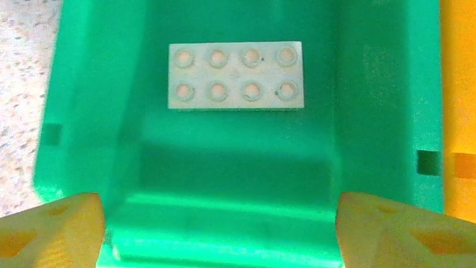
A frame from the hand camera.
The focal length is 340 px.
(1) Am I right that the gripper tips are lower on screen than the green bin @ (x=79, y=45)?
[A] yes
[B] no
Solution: A
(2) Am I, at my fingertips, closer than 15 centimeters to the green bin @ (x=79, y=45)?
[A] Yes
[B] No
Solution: A
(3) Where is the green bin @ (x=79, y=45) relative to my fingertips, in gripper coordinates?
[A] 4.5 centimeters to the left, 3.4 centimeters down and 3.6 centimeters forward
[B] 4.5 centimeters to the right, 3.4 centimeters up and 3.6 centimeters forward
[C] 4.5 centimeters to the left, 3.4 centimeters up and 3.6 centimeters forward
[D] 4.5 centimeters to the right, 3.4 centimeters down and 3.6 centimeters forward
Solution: C
